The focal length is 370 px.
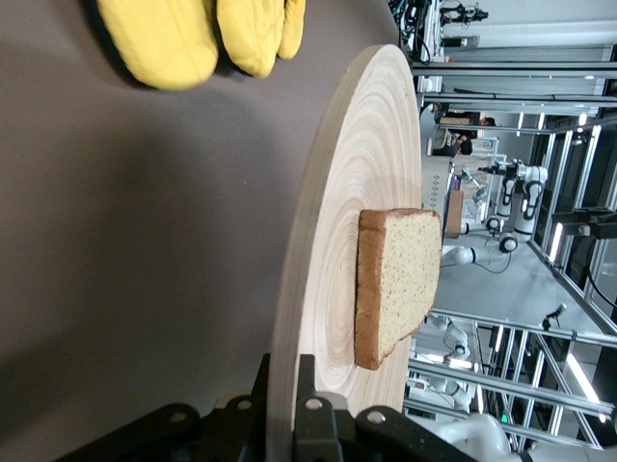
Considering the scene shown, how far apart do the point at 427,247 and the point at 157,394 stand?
0.695 ft

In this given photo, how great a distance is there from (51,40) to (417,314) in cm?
26.8

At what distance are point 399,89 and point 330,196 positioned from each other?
0.101 meters

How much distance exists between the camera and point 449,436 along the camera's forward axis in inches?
33.87

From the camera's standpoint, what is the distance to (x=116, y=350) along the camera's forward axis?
0.667ft

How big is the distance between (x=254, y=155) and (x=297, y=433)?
0.258 metres

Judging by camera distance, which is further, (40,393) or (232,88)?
(232,88)

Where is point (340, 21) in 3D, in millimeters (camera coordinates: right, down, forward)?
(39, -288, 500)

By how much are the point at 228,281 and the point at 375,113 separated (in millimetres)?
178

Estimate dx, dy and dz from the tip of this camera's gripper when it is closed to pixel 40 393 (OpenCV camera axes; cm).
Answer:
(-11.0, 0.8, 0.1)

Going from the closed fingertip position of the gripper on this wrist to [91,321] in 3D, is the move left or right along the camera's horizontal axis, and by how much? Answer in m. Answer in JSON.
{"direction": "left", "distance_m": 0.100}

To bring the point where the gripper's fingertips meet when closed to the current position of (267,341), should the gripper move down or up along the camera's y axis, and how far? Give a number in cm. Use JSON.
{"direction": "down", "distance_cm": 5.0}

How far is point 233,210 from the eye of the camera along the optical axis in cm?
30.1

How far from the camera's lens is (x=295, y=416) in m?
0.109

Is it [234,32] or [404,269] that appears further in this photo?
[404,269]

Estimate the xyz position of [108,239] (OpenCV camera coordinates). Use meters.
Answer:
(-0.103, 0.002, 0.188)

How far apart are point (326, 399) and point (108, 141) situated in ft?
0.512

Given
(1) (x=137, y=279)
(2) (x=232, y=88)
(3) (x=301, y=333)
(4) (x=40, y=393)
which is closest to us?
(3) (x=301, y=333)

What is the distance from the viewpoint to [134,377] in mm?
219

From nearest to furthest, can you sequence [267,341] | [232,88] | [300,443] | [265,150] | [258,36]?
[300,443] < [258,36] < [232,88] < [265,150] < [267,341]

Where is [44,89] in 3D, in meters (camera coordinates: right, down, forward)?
(-0.108, -0.059, 0.150)

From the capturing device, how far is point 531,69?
1209 millimetres

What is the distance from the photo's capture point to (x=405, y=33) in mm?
1061

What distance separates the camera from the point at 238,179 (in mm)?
301

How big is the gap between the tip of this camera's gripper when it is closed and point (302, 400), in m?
0.045

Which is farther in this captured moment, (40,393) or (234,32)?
(234,32)

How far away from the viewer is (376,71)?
0.192m
